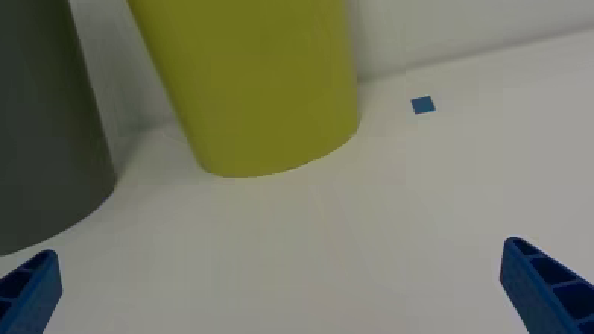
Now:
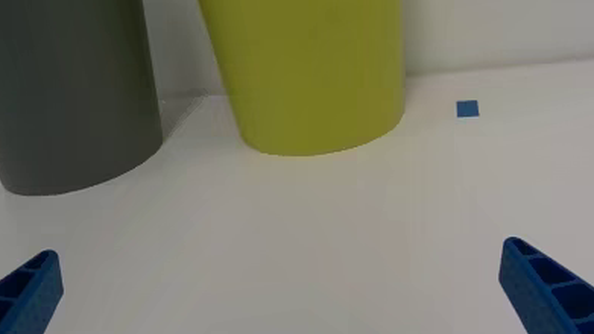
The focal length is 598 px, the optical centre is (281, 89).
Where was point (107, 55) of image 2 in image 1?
[47, 97]
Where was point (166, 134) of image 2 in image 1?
[118, 173]
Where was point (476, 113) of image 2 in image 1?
[431, 108]
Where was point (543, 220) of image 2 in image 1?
[518, 204]
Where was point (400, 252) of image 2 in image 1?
[383, 258]
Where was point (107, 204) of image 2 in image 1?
[66, 254]
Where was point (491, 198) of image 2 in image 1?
[463, 189]
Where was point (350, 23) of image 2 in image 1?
[297, 33]
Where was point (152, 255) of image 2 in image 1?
[124, 301]
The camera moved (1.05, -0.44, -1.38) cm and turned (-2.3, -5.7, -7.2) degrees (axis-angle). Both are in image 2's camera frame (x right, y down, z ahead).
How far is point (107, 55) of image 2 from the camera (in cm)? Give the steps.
Same point in image 1: (47, 97)
Lens distortion: small
With the camera's turn undone = (47, 97) rotated by (2.3, 5.7, 7.2) degrees = (115, 48)
Parallax in x = 115 − 107 = 8 px, too small to triangulate
Estimated depth ≈ 50.1 cm
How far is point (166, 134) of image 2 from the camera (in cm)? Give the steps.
Same point in image 1: (118, 173)
Lens distortion: small
With the camera's turn undone = (118, 173) rotated by (2.3, 5.7, 7.2) degrees = (173, 130)
Parallax in x = 173 − 166 = 7 px, too small to triangulate
Estimated depth ≈ 61.5 cm
